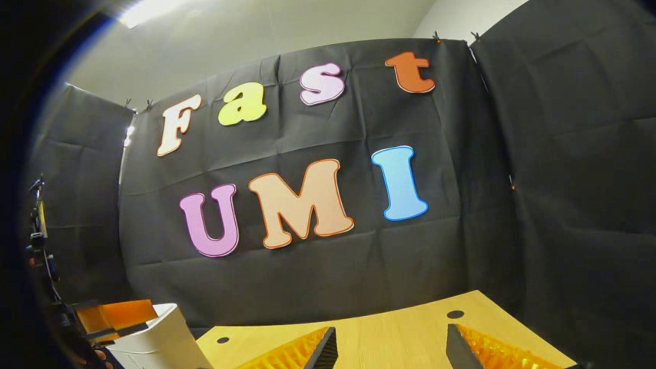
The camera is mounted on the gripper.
What's the depth to the point at [566, 330]? Tell me briefly.
The camera is 456 mm from the point at [566, 330].
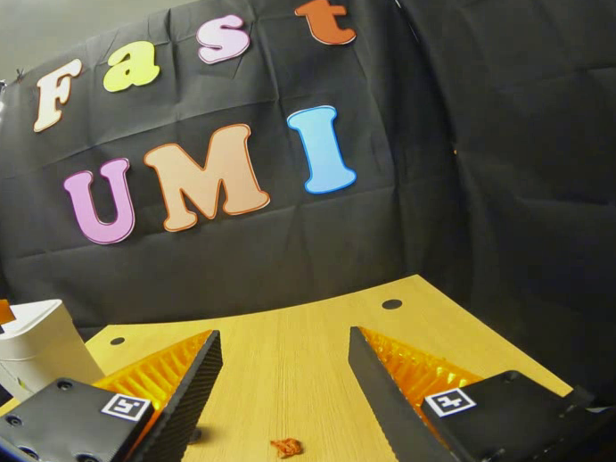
What's the depth to the point at [48, 144]? Tell me briefly.
The camera is 810 mm from the point at [48, 144].
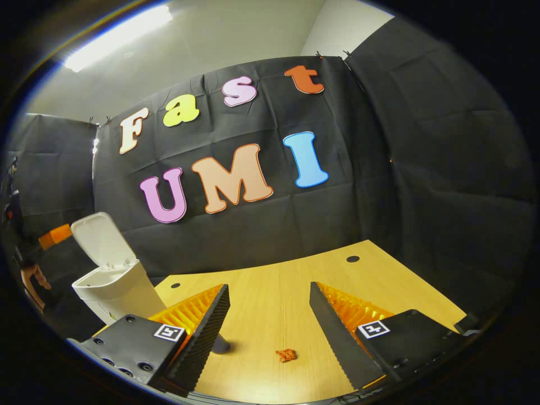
What's the depth to the point at [223, 206]? Tell me briefly.
The camera is 956 mm from the point at [223, 206].
